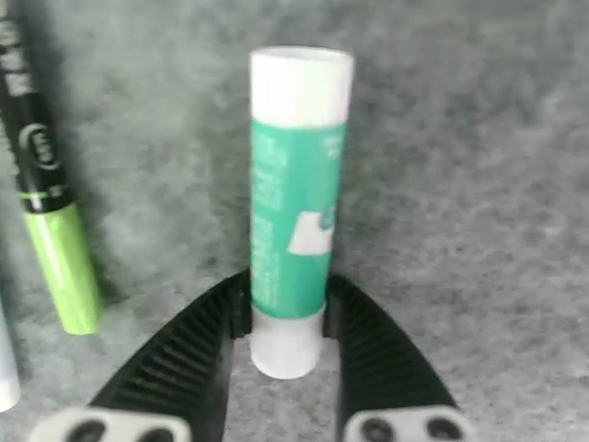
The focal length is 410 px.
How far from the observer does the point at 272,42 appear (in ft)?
0.29

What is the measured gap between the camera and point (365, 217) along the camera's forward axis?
0.349ft

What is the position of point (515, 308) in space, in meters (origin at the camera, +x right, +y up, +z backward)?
(0.060, -0.025, -0.118)

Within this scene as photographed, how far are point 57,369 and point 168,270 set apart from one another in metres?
0.06

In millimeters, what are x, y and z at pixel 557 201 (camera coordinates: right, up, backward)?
(62, 5, -102)

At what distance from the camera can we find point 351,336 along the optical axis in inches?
3.86

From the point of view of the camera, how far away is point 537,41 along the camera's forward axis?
0.09 meters

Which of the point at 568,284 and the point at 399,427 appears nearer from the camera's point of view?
the point at 399,427

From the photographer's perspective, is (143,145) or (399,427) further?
(143,145)

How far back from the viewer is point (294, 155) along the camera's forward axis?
0.265ft

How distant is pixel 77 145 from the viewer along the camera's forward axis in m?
0.10

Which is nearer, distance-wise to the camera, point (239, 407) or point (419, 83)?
point (419, 83)

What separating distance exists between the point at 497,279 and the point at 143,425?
0.09 meters

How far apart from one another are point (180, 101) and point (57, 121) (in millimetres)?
30

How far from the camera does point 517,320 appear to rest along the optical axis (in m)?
0.12

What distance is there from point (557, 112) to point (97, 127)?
10.5 centimetres

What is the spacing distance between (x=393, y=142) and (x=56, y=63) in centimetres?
7.7

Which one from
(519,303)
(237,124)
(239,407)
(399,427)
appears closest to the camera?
(399,427)

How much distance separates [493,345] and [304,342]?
59mm

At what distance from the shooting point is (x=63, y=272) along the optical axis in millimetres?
106

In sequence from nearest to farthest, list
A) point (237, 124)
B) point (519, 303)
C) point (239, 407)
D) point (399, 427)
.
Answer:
point (399, 427) → point (237, 124) → point (519, 303) → point (239, 407)

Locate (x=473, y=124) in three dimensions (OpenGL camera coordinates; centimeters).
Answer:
(3.8, 2.2, -9.4)

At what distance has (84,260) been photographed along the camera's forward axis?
0.357 ft
